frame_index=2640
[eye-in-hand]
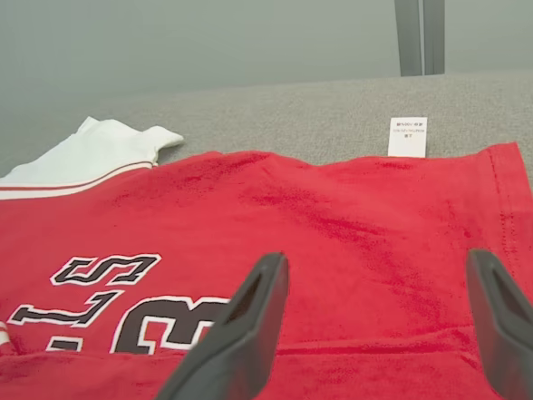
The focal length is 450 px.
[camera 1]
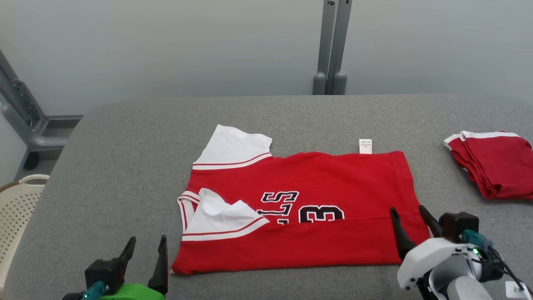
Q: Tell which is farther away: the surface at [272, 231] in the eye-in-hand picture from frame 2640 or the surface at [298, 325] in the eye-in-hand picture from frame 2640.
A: the surface at [272, 231] in the eye-in-hand picture from frame 2640
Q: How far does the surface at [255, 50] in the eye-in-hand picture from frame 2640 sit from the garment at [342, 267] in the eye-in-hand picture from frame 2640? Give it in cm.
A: 62.3 centimeters
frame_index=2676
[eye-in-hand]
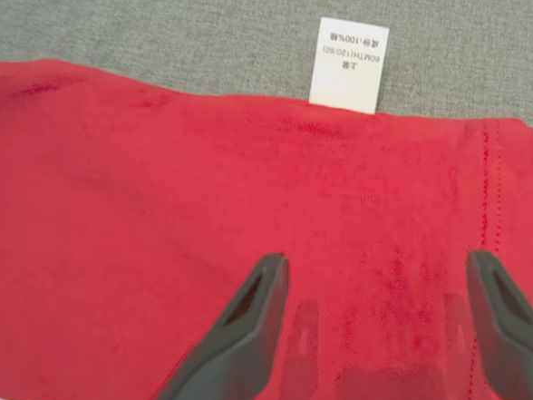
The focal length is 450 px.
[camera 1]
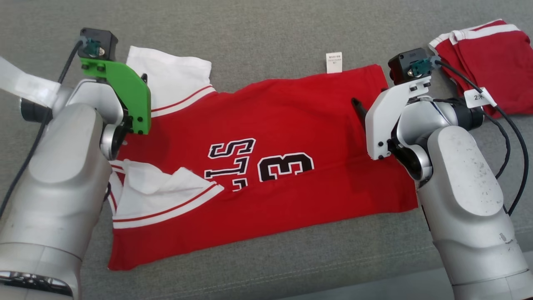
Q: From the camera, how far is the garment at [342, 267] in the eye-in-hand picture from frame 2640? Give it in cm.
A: 23.9 centimeters
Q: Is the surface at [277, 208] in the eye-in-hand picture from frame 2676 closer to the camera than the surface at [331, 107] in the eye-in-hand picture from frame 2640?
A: yes
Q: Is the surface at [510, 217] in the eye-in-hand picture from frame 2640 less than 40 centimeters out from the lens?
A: yes
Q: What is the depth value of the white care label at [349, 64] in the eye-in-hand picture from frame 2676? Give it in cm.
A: 16.8 centimeters
